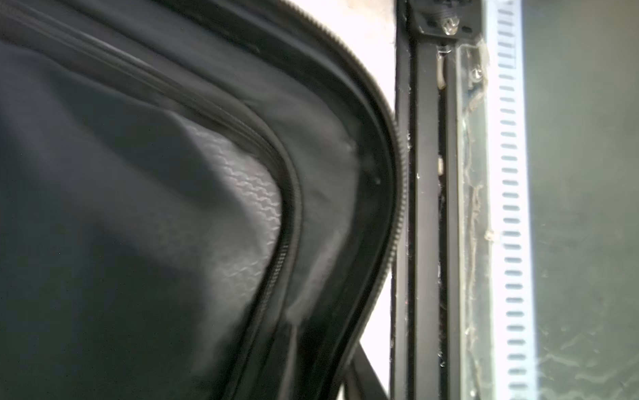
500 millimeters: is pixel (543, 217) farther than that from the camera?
Nope
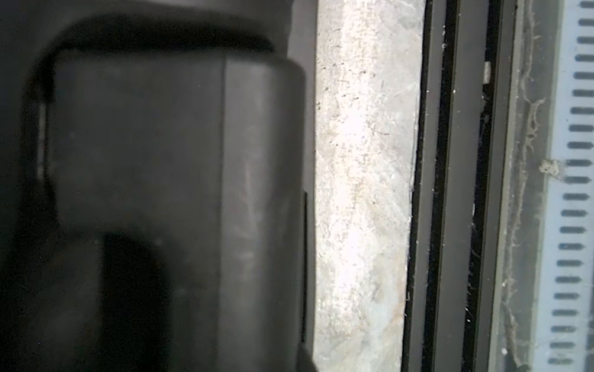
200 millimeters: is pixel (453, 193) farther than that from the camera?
Yep
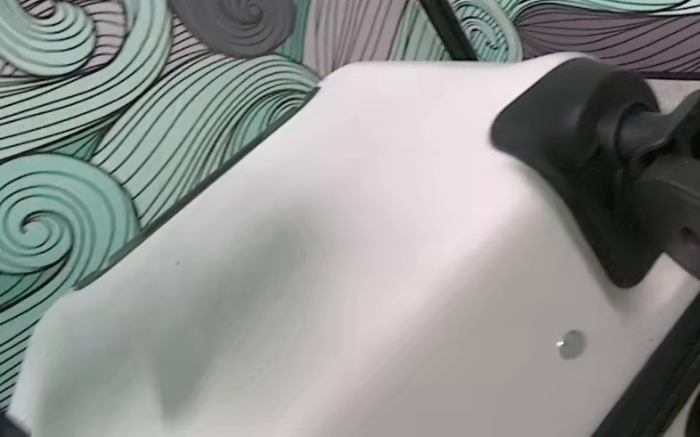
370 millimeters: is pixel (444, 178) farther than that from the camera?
Nope
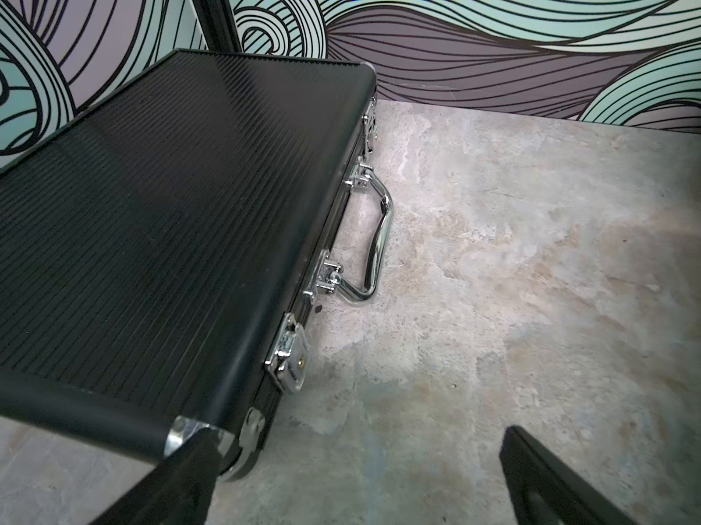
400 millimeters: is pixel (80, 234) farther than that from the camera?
Nope
